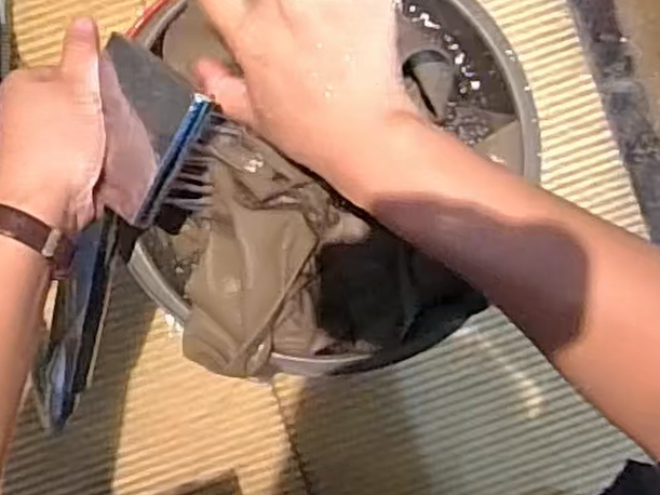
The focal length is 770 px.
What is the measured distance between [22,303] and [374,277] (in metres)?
0.206

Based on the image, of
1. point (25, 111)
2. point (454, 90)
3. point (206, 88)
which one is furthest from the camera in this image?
point (454, 90)

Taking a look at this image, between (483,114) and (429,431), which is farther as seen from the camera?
(429,431)

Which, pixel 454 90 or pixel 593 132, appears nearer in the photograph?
pixel 454 90

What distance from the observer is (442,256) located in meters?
0.370

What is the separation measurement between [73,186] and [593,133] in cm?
44.9

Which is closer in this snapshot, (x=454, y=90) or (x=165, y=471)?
(x=454, y=90)

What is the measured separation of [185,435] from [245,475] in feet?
0.199

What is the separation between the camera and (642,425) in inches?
13.53

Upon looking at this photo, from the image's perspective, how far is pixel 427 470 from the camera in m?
0.656

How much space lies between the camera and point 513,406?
2.133 ft

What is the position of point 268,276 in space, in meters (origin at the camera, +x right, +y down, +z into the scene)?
(-0.035, 0.017, 0.440)

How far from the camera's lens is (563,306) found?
0.352 meters

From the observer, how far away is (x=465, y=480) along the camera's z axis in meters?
0.654

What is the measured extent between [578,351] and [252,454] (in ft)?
1.185

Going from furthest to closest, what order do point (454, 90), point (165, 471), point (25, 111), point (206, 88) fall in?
point (165, 471) > point (454, 90) > point (206, 88) > point (25, 111)

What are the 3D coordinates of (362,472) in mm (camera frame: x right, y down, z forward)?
(28, 191, 647)

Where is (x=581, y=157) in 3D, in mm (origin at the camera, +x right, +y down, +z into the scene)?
(216, -77, 661)

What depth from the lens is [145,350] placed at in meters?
0.648

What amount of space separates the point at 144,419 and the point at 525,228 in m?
0.405

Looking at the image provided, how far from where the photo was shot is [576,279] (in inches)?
13.64

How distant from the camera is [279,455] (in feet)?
2.108

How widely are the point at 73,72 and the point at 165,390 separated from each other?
318mm
